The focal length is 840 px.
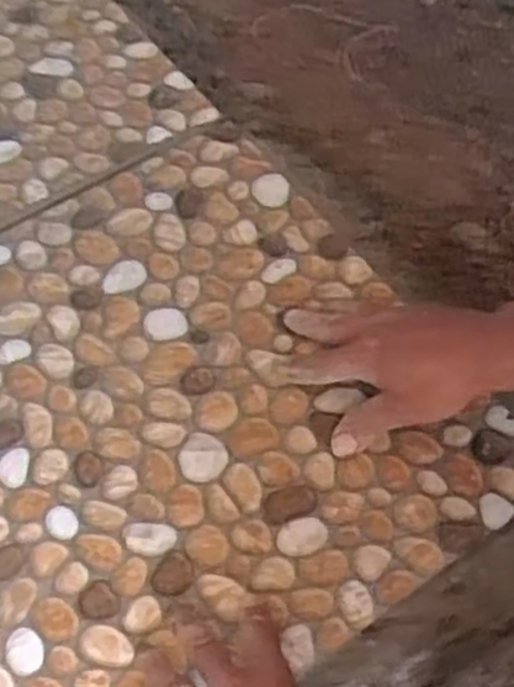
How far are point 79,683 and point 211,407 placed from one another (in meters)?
0.198

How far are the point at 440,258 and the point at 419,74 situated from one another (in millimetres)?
237

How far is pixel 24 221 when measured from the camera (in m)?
0.663

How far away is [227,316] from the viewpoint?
0.616m

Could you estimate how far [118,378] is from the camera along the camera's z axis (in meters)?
0.587

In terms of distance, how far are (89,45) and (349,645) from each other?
1.843 ft

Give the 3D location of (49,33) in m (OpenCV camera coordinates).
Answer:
(-0.182, -0.268, 0.787)

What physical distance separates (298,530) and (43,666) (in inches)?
6.86

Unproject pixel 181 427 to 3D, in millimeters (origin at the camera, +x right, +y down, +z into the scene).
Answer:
(-51, 57, 564)

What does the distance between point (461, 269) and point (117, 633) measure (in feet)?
1.317

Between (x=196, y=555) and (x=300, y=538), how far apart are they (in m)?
0.066

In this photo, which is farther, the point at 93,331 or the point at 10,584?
the point at 93,331

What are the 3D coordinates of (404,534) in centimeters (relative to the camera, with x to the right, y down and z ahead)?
(9.4, 12.2, 52.1)

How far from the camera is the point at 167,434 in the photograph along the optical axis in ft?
1.838

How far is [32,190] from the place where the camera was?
68.0 centimetres

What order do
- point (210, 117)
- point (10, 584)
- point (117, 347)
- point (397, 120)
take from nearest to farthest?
point (10, 584) < point (117, 347) < point (210, 117) < point (397, 120)

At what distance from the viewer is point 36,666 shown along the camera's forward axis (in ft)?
1.559

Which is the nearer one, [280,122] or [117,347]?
[117,347]

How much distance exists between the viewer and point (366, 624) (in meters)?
0.492

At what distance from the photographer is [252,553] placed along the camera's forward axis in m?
0.514

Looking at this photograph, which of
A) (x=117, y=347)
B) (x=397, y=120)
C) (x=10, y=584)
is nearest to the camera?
(x=10, y=584)

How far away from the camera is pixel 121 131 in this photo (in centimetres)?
71.9
